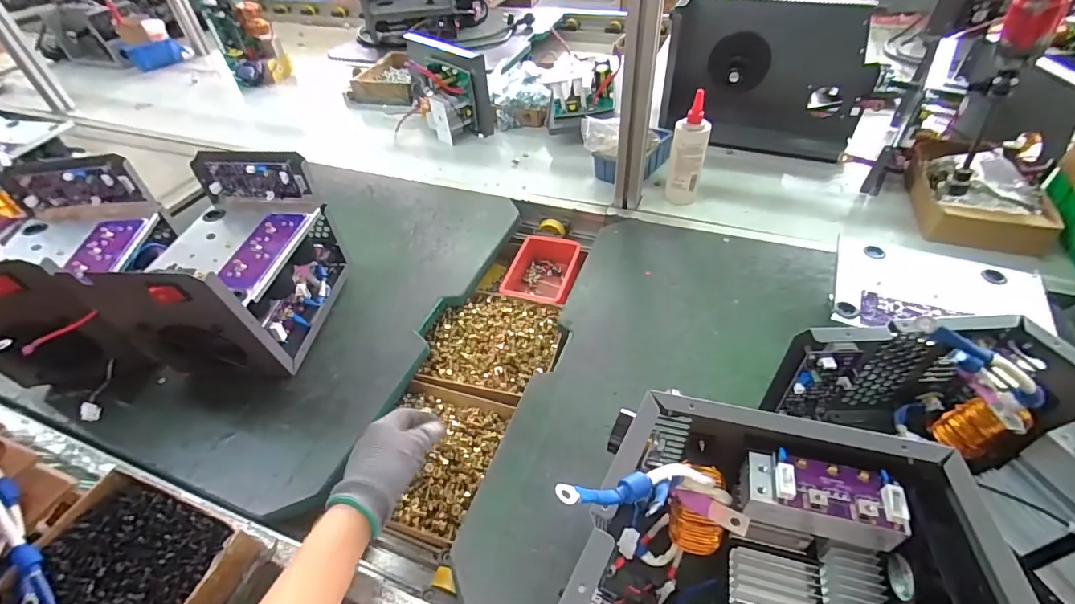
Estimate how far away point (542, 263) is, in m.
0.75
